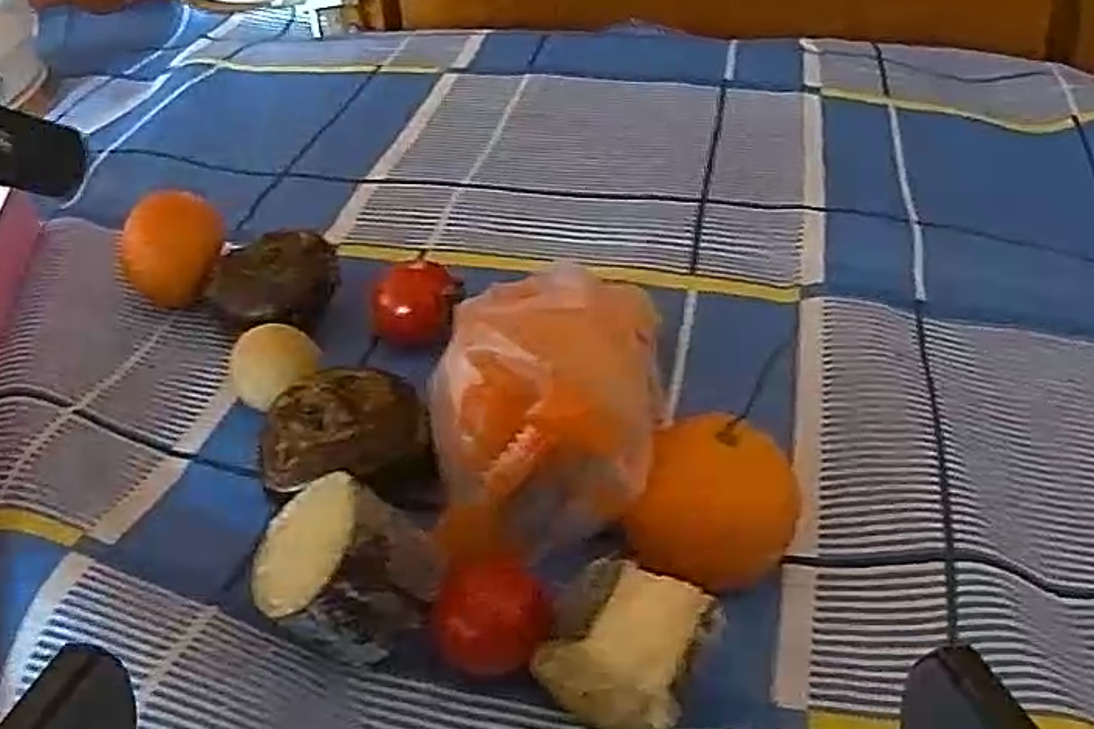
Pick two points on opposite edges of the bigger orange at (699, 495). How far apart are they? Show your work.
True size: about 3.7 cm
Endpoints: (646, 476), (796, 532)
Size in pixels = sqrt((796 - 646)^2 + (532 - 476)^2) = 160 px
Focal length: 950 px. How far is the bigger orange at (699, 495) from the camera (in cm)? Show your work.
Distance from the camera = focal length * true size / size in pixels = 950 * 3.7 / 160 = 22.0 cm
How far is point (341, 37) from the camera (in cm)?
50.7
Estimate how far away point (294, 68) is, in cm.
47.5
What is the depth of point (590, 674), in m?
0.181
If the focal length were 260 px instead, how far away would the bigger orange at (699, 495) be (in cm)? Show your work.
Distance from the camera = focal length * true size / size in pixels = 260 * 3.7 / 160 = 6.0 cm
